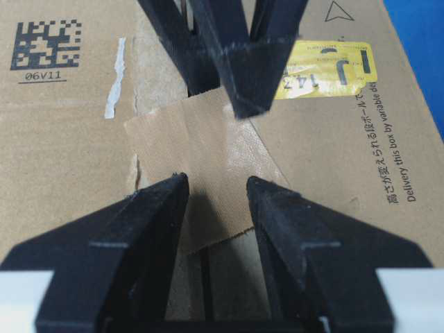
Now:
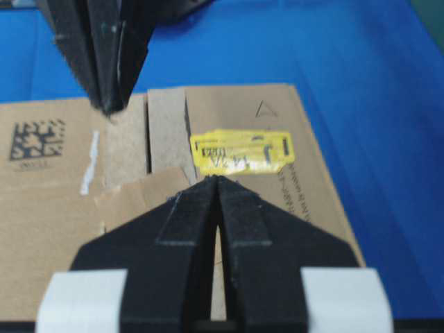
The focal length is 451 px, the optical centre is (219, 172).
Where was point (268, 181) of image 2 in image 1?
[345, 106]
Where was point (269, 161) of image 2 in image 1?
[344, 80]
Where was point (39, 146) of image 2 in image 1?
[48, 53]
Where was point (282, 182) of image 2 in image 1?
[362, 107]
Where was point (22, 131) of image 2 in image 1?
[27, 32]
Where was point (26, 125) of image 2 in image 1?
[31, 24]
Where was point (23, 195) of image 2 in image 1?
[32, 117]
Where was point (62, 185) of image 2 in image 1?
[80, 104]
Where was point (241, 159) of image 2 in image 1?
[308, 79]
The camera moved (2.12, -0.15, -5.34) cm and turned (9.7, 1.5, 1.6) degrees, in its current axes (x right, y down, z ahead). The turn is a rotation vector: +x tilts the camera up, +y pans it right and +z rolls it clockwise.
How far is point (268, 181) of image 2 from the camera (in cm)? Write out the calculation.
Match in image 1: (345, 106)
Lens distortion: small
With the camera's turn undone = (345, 106) rotated by (-9.7, -1.5, -1.6) degrees = (330, 180)
Shift in x = 330 - 268 = 62 px
Pixels from centre = 330 - 219 = 111 px
Depth = (focal length * move right - pixels from centre * move ahead) / shift = (451 * 2.12 - 111 * (-5.34)) / 62 = (956.12 - (-592.74)) / 62 = 1548.86 / 62 = 25.0 cm
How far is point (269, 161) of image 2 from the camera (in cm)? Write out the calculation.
Match in image 1: (344, 80)
Lens distortion: small
With the camera's turn undone = (344, 80) rotated by (-9.7, -1.5, -1.6) degrees = (327, 155)
Shift in x = 327 - 269 = 58 px
Pixels from centre = 327 - 219 = 108 px
Depth = (focal length * move right - pixels from centre * move ahead) / shift = (451 * 2.12 - 108 * (-5.34)) / 58 = (956.12 - (-576.72)) / 58 = 1532.84 / 58 = 26.4 cm
